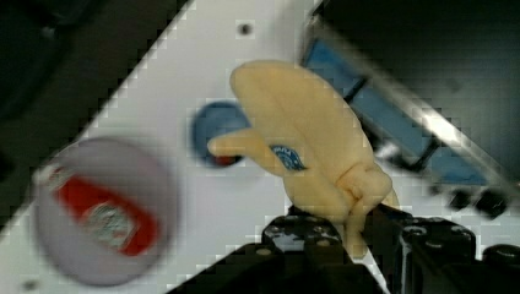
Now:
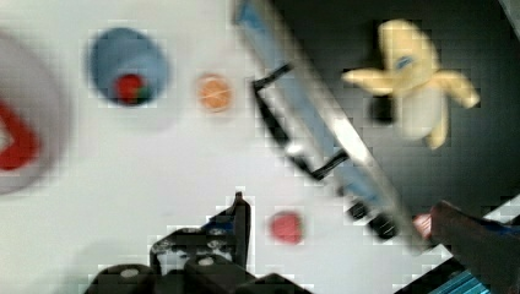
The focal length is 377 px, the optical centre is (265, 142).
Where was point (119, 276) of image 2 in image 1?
on the gripper
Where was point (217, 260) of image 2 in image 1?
on the gripper
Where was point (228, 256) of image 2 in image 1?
on the gripper
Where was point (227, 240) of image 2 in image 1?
on the gripper
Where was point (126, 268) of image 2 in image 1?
on the gripper
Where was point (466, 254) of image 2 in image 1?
on the gripper
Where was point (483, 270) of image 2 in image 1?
on the gripper
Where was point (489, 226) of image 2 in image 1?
on the gripper
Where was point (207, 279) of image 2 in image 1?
on the gripper
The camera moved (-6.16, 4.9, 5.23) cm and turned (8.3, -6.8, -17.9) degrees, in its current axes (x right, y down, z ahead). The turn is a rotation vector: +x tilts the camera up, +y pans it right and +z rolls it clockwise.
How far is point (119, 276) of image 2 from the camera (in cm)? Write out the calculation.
Match in image 1: it moves with the camera, so can't triangulate
Depth ≈ 9.5 cm
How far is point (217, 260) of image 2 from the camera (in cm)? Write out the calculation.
Match in image 1: it moves with the camera, so can't triangulate
Depth ≈ 10.3 cm
